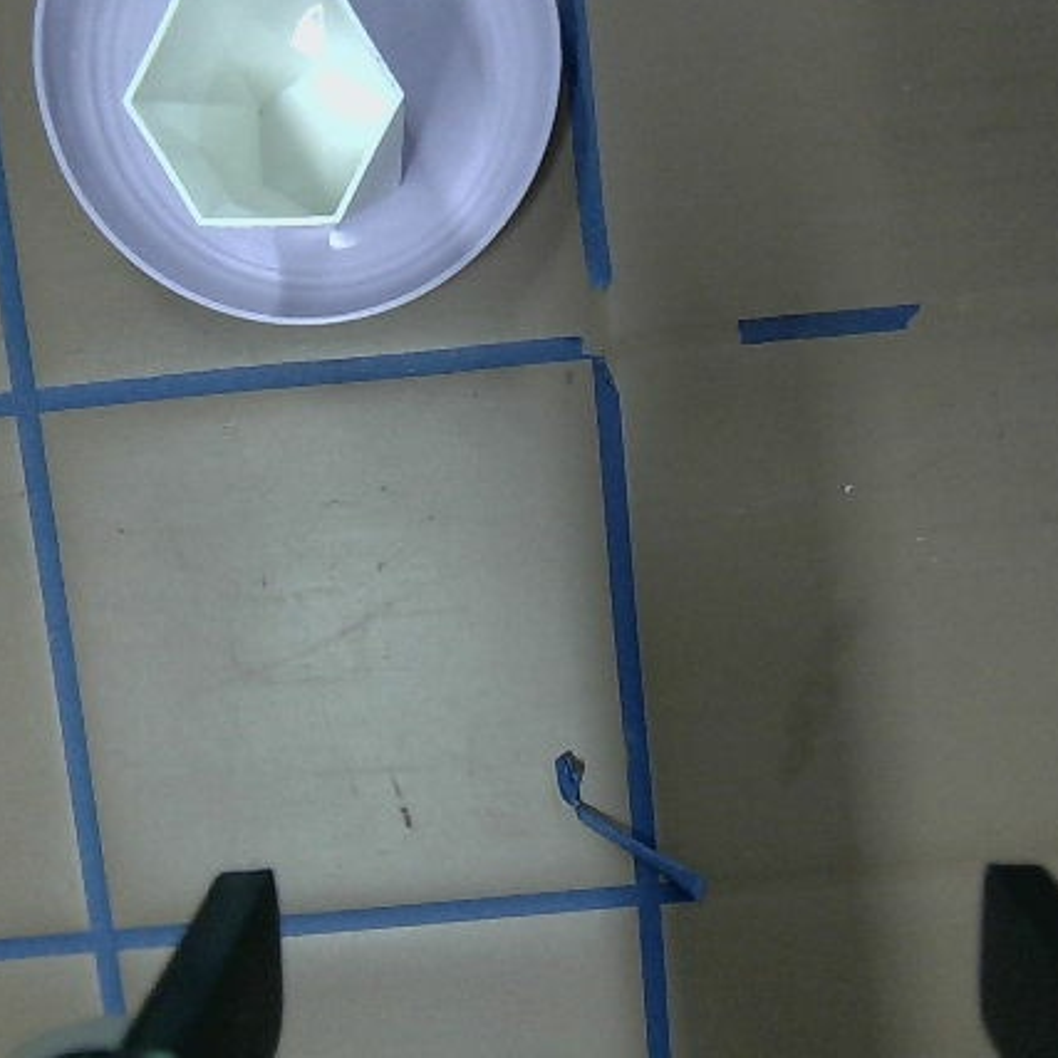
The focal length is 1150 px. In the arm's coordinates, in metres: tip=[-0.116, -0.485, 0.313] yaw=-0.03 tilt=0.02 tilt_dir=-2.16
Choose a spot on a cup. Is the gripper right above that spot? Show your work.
Cup: at (263, 97)
Going straight down, the gripper lands at: (584, 512)
Gap right in the image ≈ -0.126 m
Gap up in the image ≈ 0.168 m
Image right, in the arm's axes = (cos(yaw), sin(yaw)) = (cos(-0.03), sin(-0.03)) = (1.000, -0.030)
Image up, in the arm's axes = (-sin(yaw), cos(yaw)) = (0.030, 1.000)
Move = gap right * image right + gap up * image up = -0.126 * (1.000, -0.030) + 0.168 * (0.030, 1.000) = (-0.121, 0.172) m
Target = tip + move = (-0.116, -0.485) + (-0.121, 0.172) = (-0.237, -0.313) m
Distance to move = sqrt((-0.121)^2 + 0.172^2) = 0.210 m
Lined up (within 0.02 m)? 0.210 >= 0.02, so no
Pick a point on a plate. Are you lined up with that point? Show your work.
Plate: at (479, 194)
Going straight down, the gripper lands at: (584, 512)
Gap right in the image ≈ -0.041 m
Gap up in the image ≈ 0.130 m
Image right, in the arm's axes = (cos(yaw), sin(yaw)) = (cos(-0.03), sin(-0.03)) = (1.000, -0.030)
Image up, in the arm's axes = (-sin(yaw), cos(yaw)) = (0.030, 1.000)
Move = gap right * image right + gap up * image up = -0.041 * (1.000, -0.030) + 0.130 * (0.030, 1.000) = (-0.037, 0.131) m
Target = tip + move = (-0.116, -0.485) + (-0.037, 0.131) = (-0.153, -0.354) m
Distance to move = sqrt((-0.037)^2 + 0.131^2) = 0.136 m
Lined up (within 0.02 m)? 0.136 >= 0.02, so no
